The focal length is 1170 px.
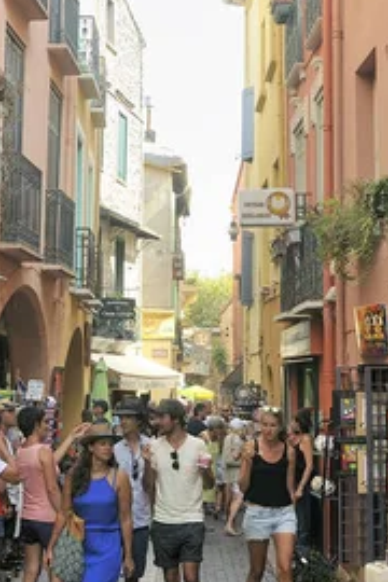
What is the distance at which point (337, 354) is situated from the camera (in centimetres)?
1430

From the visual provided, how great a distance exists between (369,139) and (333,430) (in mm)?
4032

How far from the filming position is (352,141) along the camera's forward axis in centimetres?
1346

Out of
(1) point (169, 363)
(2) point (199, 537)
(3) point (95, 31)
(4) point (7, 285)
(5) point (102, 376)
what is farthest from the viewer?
(1) point (169, 363)

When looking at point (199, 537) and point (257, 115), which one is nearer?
point (199, 537)

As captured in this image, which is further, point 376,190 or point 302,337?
point 302,337

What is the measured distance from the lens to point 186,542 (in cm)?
871

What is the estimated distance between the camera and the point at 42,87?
1685 cm

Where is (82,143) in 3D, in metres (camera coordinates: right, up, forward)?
(-2.06, 2.74, 21.63)

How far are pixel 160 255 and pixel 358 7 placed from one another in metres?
32.6

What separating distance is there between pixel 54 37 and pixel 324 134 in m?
4.66

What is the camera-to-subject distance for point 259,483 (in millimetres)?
8951

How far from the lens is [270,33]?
80.5 feet

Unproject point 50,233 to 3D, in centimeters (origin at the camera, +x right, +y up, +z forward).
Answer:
(-210, 84, 1707)

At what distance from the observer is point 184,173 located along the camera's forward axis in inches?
1868

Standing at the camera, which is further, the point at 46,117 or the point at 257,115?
the point at 257,115

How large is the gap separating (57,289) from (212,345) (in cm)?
5410

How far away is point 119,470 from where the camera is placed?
321 inches

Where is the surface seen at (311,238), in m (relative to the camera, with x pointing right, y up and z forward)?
(1.65, 0.75, 16.59)

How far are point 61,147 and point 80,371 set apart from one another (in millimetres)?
5830

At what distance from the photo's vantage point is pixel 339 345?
14.1 m

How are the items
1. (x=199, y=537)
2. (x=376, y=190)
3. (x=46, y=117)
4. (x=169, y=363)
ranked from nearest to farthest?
1. (x=199, y=537)
2. (x=376, y=190)
3. (x=46, y=117)
4. (x=169, y=363)

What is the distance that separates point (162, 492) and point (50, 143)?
1008 cm
